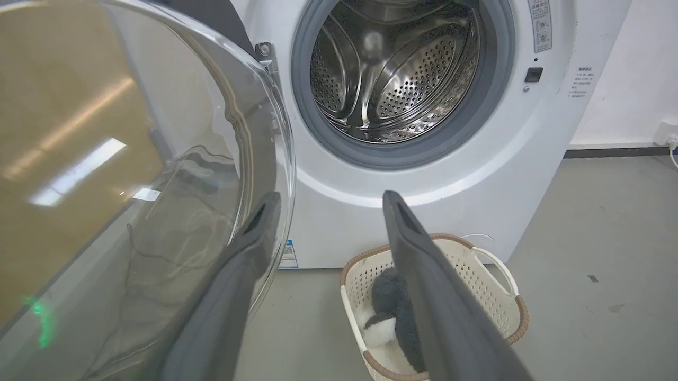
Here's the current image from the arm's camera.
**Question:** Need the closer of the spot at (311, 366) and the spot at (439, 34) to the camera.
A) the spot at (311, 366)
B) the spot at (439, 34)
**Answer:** A

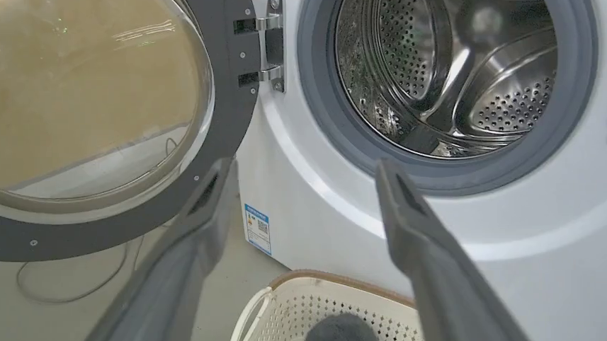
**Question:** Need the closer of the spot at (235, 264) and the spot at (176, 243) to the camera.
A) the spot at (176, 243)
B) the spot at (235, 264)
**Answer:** A

